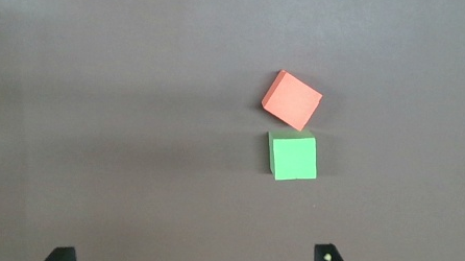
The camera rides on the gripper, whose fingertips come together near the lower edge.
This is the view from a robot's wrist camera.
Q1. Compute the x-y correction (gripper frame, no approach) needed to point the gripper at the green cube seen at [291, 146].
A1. In gripper coordinates, pointing the fingers straight at the green cube seen at [291, 146] calls for a shift of 10.9 centimetres right and 4.6 centimetres down.

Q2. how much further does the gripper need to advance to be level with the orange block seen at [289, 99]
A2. To be level with the orange block seen at [289, 99], the gripper must still advance 39.2 centimetres.

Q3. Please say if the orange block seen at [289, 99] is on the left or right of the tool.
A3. To bring the tool in line with the orange block seen at [289, 99], nudge it right.

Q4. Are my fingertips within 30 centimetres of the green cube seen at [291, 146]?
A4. No

